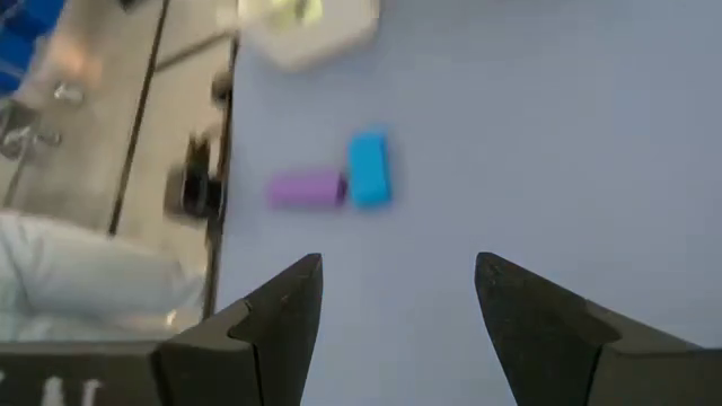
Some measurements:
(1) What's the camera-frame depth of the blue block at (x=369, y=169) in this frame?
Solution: Estimated at 28.9 centimeters.
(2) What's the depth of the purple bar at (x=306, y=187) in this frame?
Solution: Estimated at 31.3 centimeters.
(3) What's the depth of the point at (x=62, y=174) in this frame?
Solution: Estimated at 252.0 centimeters.
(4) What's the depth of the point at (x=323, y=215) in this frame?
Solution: Estimated at 31.3 centimeters.
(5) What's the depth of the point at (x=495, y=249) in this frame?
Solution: Estimated at 24.1 centimeters.
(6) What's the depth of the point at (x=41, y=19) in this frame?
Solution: Estimated at 243.8 centimeters.
